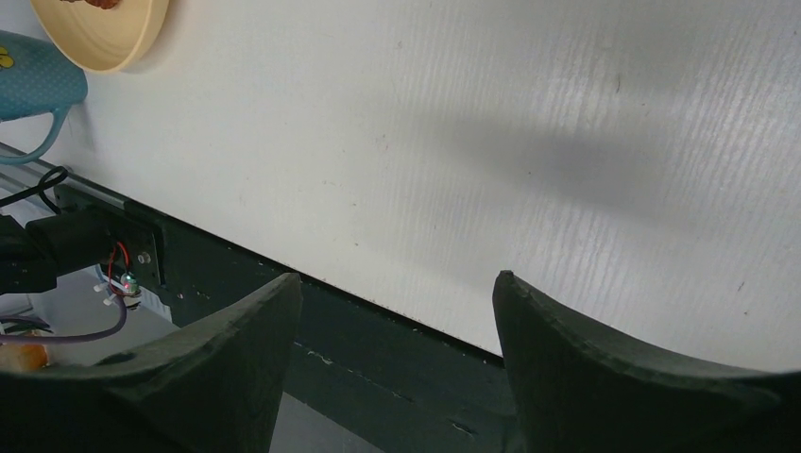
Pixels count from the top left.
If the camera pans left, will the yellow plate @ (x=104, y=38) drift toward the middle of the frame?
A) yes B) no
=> A) yes
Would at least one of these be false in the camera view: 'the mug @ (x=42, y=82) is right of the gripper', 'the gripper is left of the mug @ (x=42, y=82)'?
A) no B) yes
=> B) yes
